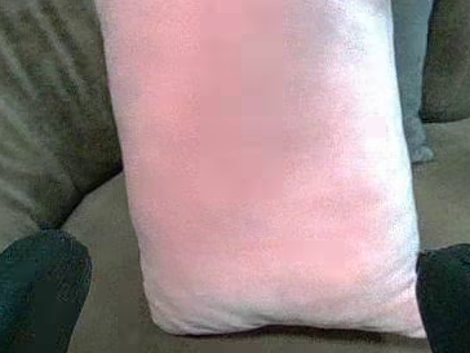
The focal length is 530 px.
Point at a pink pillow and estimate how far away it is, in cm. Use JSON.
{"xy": [247, 18], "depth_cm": 40.4}
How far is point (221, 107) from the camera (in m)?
0.429
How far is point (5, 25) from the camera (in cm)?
60.3
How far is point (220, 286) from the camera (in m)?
0.480
